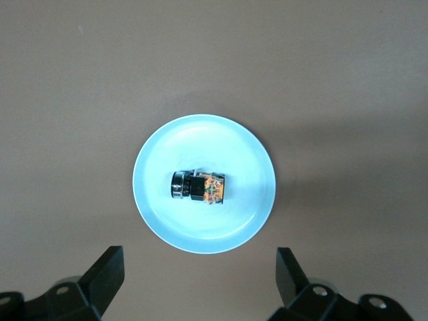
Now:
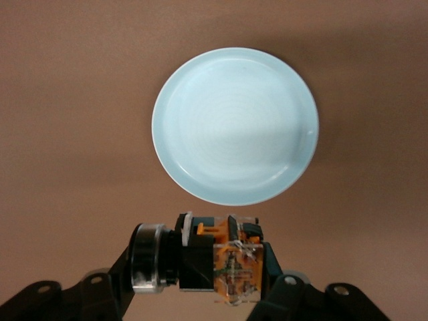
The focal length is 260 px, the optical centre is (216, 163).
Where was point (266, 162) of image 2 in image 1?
[235, 212]
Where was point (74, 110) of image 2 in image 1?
[68, 168]
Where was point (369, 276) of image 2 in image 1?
out of view
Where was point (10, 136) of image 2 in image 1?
[9, 193]
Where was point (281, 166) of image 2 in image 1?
[248, 214]
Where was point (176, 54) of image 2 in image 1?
[155, 122]
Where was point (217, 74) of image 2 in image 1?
[188, 136]
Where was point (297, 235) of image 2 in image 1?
[272, 287]
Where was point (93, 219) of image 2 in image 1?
[74, 274]
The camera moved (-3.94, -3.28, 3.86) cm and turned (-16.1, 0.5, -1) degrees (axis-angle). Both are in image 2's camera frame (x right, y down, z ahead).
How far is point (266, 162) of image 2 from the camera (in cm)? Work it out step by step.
Same point in image 1: (235, 212)
Lens distortion: small
With the camera's turn undone = (235, 212) rotated by (16.1, -0.5, 1) degrees = (232, 139)
Disparity in x = 232 - 266 = -34 px
Pixels from centre = 232 - 216 = 16 px
Depth = (focal length * move right - pixels from centre * move ahead) / disparity = (260 * (-3.94) - 16 * 3.86) / (-34) = (-1024.4 - 61.76) / (-34) = -1086.16 / (-34) = 31.9 cm
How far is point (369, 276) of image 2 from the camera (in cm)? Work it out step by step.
Same point in image 1: out of view, so can't triangulate
Estimated depth ~ 39.1 cm
